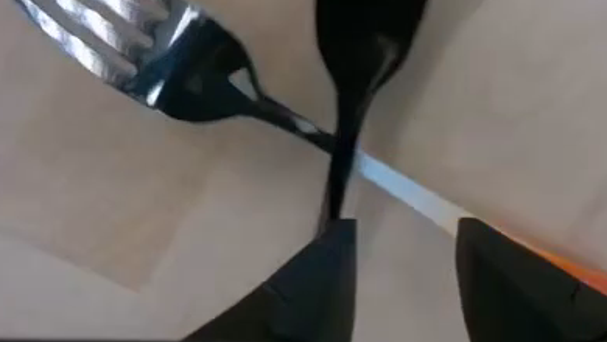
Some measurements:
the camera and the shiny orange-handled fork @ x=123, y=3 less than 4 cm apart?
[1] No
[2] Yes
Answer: [1]
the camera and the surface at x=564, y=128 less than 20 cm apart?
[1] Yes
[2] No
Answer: [1]
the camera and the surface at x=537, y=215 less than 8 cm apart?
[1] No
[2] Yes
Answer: [1]
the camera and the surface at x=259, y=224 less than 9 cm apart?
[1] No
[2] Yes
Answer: [1]
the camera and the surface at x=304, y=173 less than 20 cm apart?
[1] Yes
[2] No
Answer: [1]
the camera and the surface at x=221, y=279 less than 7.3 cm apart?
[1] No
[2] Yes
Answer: [1]
